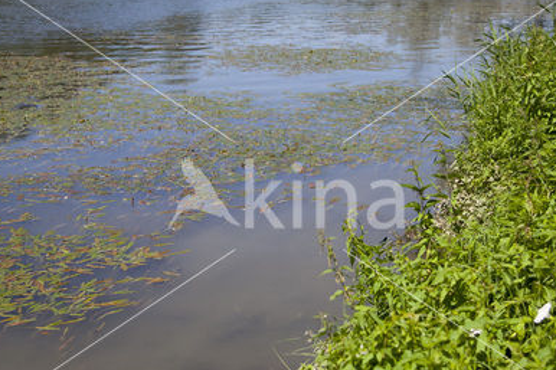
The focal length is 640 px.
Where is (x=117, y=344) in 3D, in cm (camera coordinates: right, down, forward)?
(-93, 92, 370)

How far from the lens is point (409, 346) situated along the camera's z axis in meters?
2.37

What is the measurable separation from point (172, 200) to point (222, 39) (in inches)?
396

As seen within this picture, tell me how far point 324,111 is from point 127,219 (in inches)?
158

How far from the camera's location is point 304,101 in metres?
9.17

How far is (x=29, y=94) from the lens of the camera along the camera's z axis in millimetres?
9530

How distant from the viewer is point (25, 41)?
47.3 feet

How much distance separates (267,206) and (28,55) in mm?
9009

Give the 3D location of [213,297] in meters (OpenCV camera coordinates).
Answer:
(-0.42, 0.74, 4.19)

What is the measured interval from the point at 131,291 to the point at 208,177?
2173 mm

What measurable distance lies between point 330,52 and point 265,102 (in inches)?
178

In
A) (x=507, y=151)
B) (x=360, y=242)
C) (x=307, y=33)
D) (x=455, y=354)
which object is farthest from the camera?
(x=307, y=33)

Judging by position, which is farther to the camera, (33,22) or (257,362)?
(33,22)

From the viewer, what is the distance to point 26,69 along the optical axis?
11329 mm

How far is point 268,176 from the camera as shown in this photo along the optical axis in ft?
20.6

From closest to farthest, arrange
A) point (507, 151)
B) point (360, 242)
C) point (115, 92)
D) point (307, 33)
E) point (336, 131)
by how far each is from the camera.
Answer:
point (360, 242), point (507, 151), point (336, 131), point (115, 92), point (307, 33)

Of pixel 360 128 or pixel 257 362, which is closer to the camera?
pixel 257 362

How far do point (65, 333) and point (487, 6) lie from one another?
70.1 ft

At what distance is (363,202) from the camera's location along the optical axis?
18.6 feet

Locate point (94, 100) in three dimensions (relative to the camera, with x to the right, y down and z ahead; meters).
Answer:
(-2.63, -1.21, 9.24)

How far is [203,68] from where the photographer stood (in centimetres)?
1153

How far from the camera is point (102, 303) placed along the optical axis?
4.11 metres

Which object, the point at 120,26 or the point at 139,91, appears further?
the point at 120,26
